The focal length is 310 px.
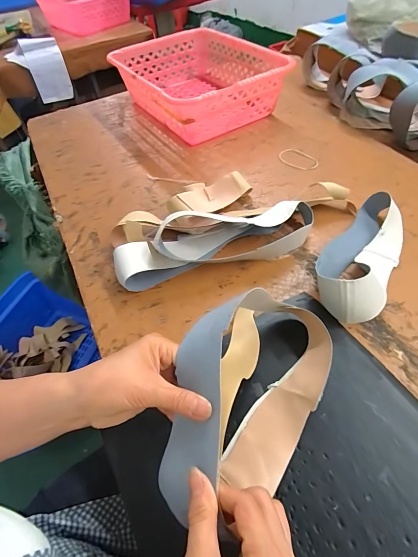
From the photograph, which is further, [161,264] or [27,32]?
[27,32]

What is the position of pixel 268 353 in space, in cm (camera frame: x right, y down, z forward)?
(7.5, 9.3, 38.6)

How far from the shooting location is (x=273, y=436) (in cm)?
31.5

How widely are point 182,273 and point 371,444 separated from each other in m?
0.33

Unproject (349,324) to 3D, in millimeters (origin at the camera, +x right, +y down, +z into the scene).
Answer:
(186, 61, 411)

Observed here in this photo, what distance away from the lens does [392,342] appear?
397 millimetres

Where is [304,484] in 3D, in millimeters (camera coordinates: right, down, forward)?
(91, 198, 297)

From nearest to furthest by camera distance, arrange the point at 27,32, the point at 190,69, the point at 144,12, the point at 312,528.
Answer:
the point at 312,528
the point at 190,69
the point at 27,32
the point at 144,12

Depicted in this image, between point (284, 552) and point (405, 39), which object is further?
point (405, 39)

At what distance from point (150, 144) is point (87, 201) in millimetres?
230

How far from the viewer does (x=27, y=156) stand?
78.8 cm

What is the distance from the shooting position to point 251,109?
0.73 m

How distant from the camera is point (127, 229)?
505 mm

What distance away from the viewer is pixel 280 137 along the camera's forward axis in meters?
0.71

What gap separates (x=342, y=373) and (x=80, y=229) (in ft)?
1.61

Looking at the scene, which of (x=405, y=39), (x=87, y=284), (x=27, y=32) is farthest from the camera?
(x=27, y=32)

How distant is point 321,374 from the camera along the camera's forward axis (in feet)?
1.09

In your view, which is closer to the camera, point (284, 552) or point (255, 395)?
point (284, 552)

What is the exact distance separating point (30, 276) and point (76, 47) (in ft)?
2.99

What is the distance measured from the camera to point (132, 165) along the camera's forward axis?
2.270ft

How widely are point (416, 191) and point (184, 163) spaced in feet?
1.51

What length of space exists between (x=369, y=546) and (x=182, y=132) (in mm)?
760

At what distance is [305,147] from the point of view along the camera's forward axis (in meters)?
0.68
